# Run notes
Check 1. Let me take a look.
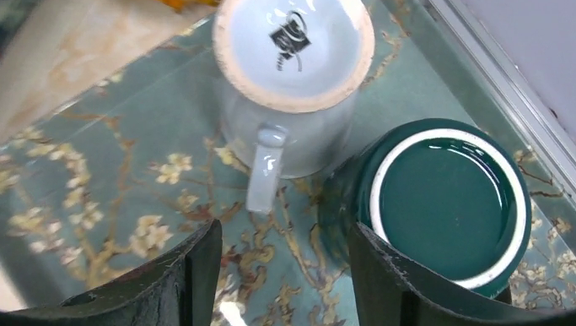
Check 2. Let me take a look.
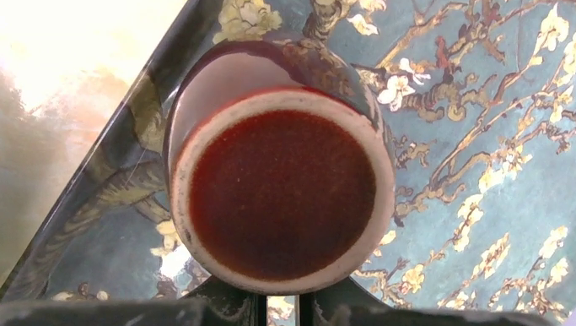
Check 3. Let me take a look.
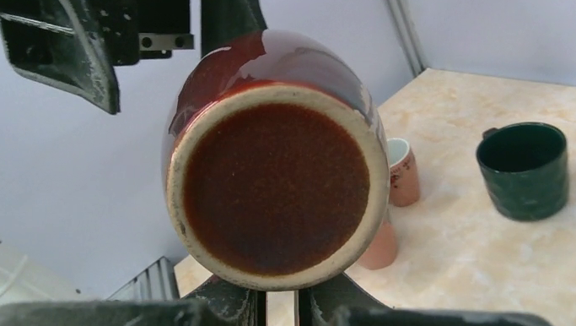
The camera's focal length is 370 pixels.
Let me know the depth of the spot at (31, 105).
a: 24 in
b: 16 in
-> a: 24 in
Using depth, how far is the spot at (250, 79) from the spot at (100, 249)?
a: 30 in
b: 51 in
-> a: 30 in
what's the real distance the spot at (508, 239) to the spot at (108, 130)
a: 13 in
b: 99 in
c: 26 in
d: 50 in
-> c: 26 in
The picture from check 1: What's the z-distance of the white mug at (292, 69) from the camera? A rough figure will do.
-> 6 in
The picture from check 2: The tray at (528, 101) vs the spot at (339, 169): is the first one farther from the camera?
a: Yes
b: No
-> a: Yes
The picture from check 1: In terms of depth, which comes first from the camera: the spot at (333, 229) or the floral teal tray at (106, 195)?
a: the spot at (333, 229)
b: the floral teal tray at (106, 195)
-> a: the spot at (333, 229)
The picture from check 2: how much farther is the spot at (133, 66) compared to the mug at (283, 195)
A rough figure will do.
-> 3 in
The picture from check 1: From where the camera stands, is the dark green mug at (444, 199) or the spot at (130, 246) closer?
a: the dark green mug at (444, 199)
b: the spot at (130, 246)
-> a: the dark green mug at (444, 199)
